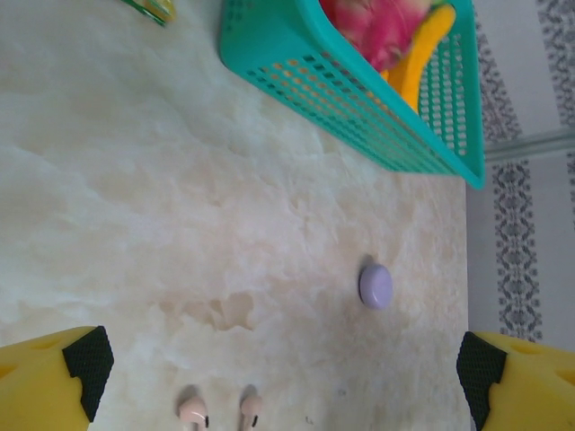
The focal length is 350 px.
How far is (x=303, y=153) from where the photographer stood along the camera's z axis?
32.7cm

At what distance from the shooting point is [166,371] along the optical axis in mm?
207

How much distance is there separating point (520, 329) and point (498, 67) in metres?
0.49

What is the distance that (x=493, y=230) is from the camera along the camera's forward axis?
0.76m

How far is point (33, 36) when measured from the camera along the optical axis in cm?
17.2

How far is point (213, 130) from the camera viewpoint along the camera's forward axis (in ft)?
0.82

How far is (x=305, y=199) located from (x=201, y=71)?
13.9 centimetres

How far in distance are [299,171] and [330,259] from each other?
90mm

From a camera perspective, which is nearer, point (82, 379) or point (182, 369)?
point (82, 379)

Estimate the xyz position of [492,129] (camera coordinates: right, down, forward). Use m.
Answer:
(0.444, -0.187, 0.736)

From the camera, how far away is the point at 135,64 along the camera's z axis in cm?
21.0

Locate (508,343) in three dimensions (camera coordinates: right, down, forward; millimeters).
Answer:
(50, 28, 77)

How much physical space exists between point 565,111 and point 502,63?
0.21 m

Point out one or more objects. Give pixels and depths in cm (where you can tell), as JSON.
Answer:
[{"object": "pink fruit", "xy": [377, 21], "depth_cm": 27.3}, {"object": "banana", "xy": [418, 67], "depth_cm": 38.1}, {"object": "green packet", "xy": [154, 8]}, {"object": "pink earbuds", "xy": [190, 412], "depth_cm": 20.7}, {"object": "basket", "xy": [359, 100], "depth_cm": 25.5}, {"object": "purple case", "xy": [376, 285], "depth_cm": 37.0}]

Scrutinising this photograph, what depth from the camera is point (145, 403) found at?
196 mm

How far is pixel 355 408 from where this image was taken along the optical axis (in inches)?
13.87

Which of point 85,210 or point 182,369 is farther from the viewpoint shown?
point 182,369

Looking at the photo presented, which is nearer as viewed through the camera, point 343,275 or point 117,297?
point 117,297
